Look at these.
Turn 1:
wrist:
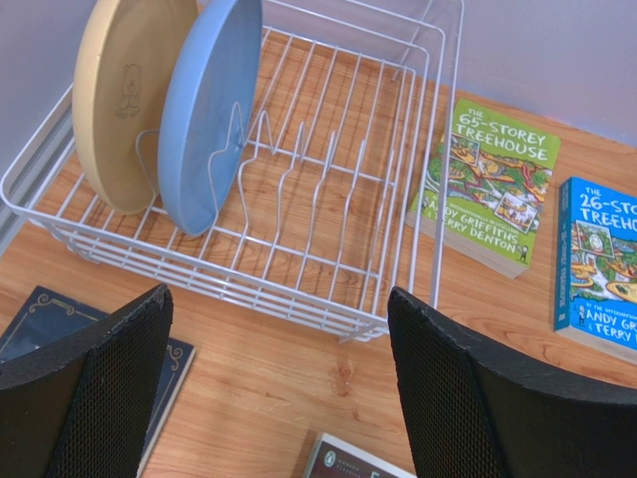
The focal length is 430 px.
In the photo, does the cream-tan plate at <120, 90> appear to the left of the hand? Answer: Yes.
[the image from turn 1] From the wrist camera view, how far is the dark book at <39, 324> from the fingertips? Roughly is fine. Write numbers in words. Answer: Twenty-eight centimetres.
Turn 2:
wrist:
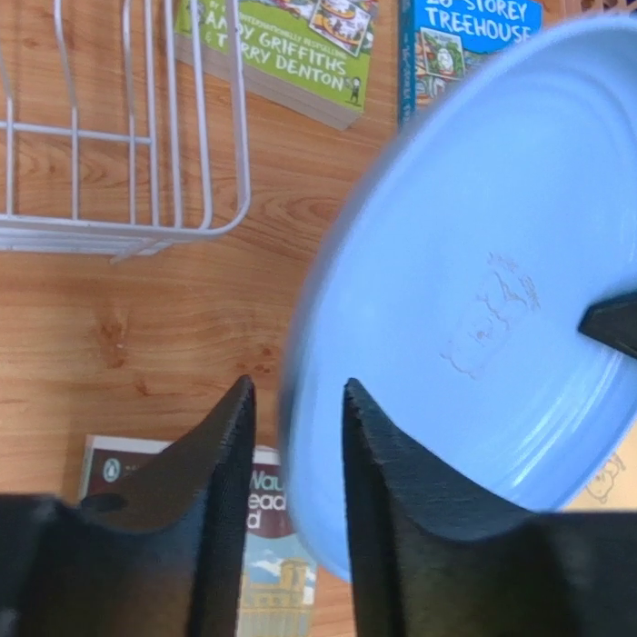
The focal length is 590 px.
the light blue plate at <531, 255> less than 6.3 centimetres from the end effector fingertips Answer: No.
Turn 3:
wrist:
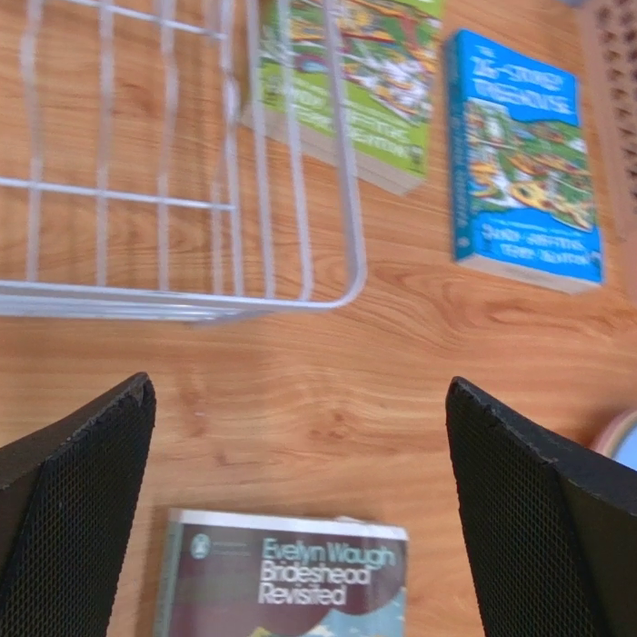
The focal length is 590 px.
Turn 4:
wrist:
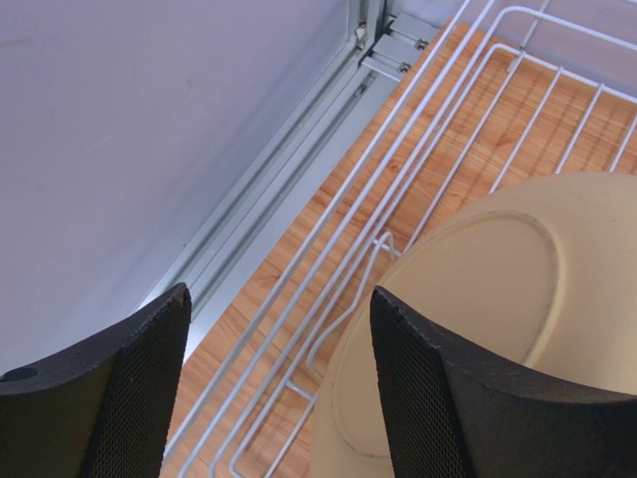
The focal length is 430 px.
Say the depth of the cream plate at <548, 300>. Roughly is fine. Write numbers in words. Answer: Twelve centimetres.
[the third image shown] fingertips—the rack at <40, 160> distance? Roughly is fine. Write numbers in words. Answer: Twenty-three centimetres.
